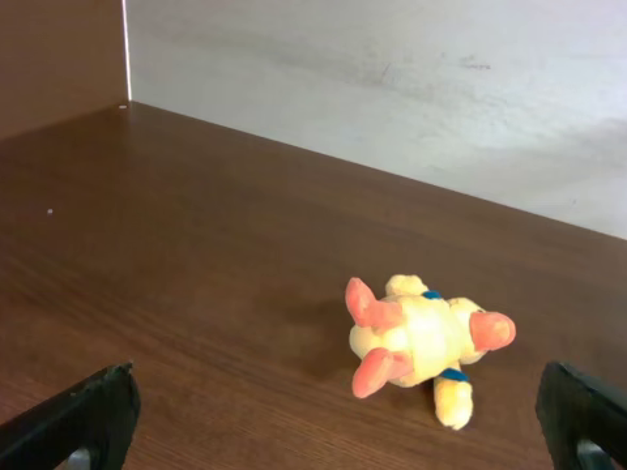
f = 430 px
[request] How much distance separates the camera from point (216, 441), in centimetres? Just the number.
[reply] 25.6
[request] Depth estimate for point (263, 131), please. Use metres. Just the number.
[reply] 0.672
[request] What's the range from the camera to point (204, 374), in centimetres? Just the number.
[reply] 29.5
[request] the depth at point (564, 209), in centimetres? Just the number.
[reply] 55.7
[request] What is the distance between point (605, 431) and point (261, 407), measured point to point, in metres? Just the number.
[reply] 0.239
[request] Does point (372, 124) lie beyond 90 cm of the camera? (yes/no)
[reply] no
